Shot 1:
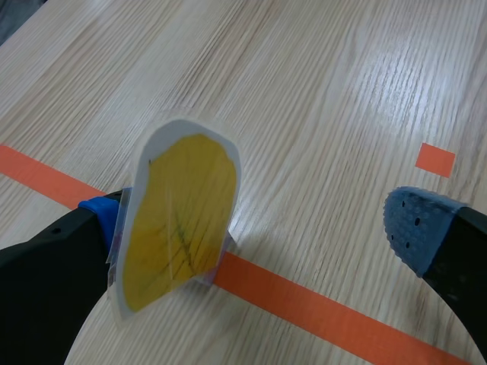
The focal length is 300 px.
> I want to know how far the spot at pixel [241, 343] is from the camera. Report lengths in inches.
Roughly 6.2 in
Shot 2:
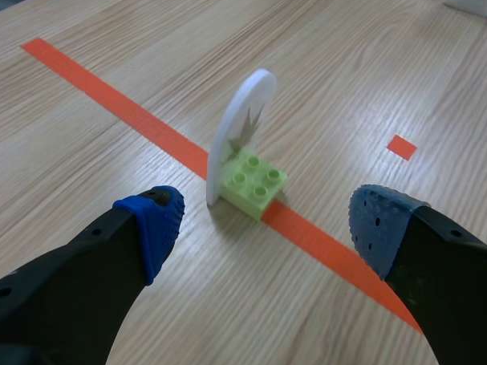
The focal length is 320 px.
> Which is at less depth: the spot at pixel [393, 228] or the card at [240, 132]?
The spot at pixel [393, 228]
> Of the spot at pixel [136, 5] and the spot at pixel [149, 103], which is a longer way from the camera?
The spot at pixel [136, 5]
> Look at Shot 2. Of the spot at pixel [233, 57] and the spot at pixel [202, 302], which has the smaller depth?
The spot at pixel [202, 302]
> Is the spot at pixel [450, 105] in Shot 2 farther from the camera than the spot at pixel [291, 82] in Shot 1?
Yes
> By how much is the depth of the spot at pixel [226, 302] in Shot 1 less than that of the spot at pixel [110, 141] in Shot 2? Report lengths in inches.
2.9 in
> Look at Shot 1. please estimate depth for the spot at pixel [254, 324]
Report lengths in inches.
Roughly 6.3 in
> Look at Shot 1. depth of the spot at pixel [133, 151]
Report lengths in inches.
Roughly 8.6 in
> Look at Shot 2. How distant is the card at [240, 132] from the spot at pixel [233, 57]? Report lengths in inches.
Roughly 6.2 in
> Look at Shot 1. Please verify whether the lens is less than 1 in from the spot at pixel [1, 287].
No
